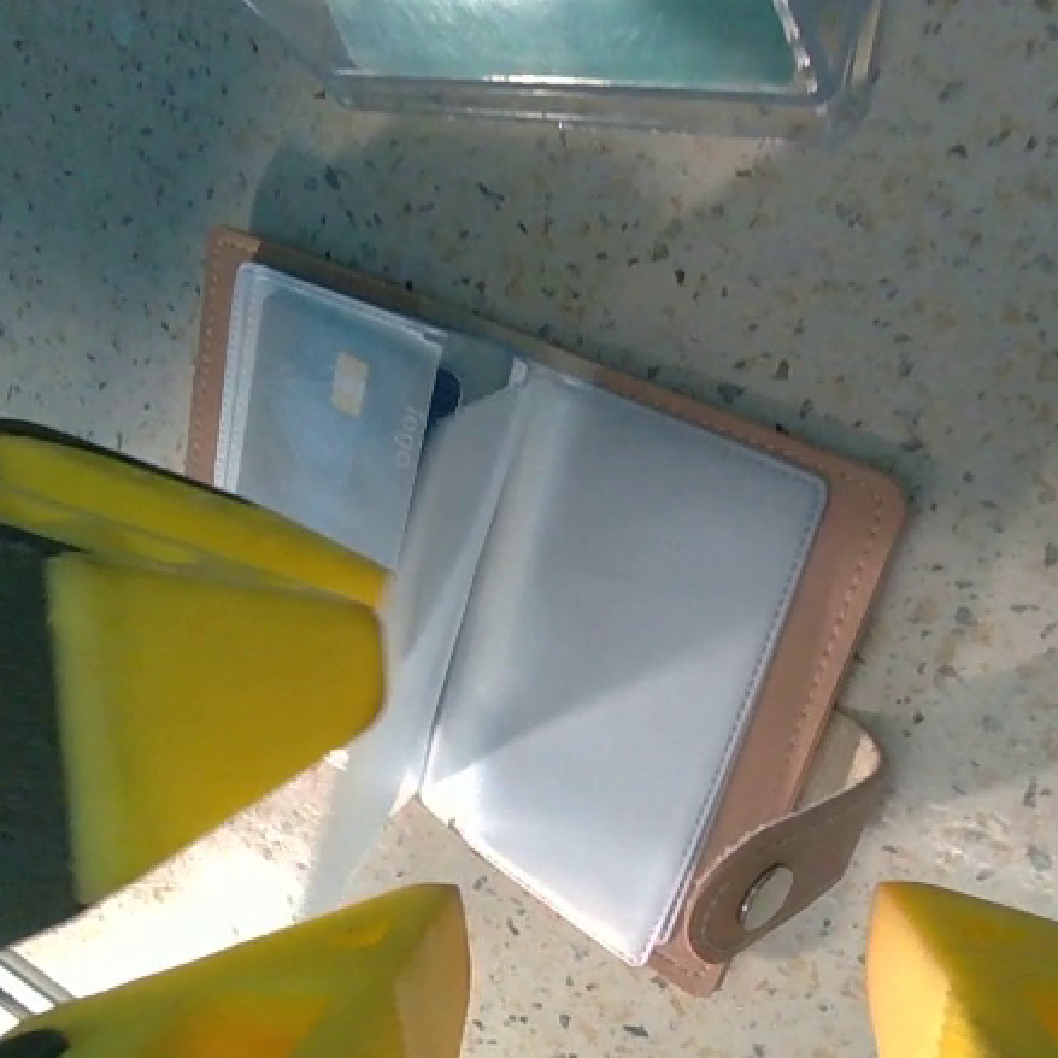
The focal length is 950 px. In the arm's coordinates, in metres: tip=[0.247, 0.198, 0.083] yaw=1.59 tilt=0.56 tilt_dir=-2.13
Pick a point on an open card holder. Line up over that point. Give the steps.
Open card holder: at (854, 596)
Going straight down, the gripper lands at: (868, 721)
Offset right in the image ~ -0.003 m
Offset up in the image ~ 0.021 m
Image right, in the arm's axes = (cos(yaw), sin(yaw)) = (cos(1.59), sin(1.59)) = (-0.019, 1.000)
Image up, in the arm's axes = (-sin(yaw), cos(yaw)) = (-1.000, -0.019)
Move = offset right * image right + offset up * image up = -0.003 * (-0.019, 1.000) + 0.021 * (-1.000, -0.019) = (-0.021, -0.003) m
Goal = tip + move = (0.247, 0.198) + (-0.021, -0.003) = (0.226, 0.195) m
Length of the move = sqrt((-0.021)**2 + (-0.003)**2) = 0.021 m
Lined up before the move (within 0.02 m)? 0.021 >= 0.02, so no
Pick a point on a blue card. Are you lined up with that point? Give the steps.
Blue card: at (343, 408)
Going straight down, the gripper lands at: (868, 721)
Offset right in the image ~ -0.100 m
Offset up in the image ~ 0.053 m
Image right, in the arm's axes = (cos(yaw), sin(yaw)) = (cos(1.59), sin(1.59)) = (-0.019, 1.000)
Image up, in the arm's axes = (-sin(yaw), cos(yaw)) = (-1.000, -0.019)
Move = offset right * image right + offset up * image up = -0.100 * (-0.019, 1.000) + 0.053 * (-1.000, -0.019) = (-0.051, -0.101) m
Goal = tip + move = (0.247, 0.198) + (-0.051, -0.101) = (0.196, 0.097) m
Length of the move = sqrt((-0.051)**2 + (-0.101)**2) = 0.113 m
Lined up (within 0.02 m)? 0.113 >= 0.02, so no
